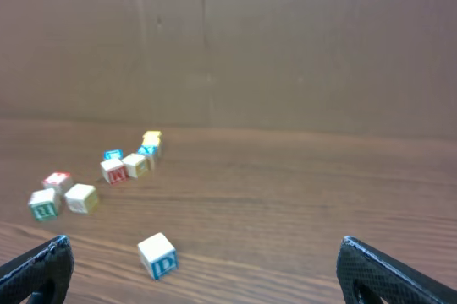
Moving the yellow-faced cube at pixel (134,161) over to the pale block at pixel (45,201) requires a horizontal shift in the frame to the left.
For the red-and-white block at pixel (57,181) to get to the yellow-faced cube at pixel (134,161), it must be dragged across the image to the right.
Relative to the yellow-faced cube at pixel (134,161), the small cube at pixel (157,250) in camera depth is closer.
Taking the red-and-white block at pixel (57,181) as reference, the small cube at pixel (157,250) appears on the right side in the photo.
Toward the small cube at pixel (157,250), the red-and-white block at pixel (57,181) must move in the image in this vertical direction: down.
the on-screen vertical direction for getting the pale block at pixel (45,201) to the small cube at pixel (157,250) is down
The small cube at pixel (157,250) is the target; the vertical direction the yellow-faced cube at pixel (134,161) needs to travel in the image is down.
